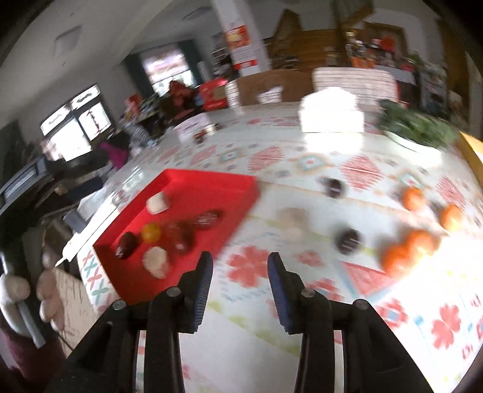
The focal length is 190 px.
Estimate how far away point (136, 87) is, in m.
3.843
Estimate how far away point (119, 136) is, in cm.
96.5
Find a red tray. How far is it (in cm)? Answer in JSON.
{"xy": [211, 184], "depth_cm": 32.0}
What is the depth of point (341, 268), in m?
0.159
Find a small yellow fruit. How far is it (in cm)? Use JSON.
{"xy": [151, 232], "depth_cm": 25.0}
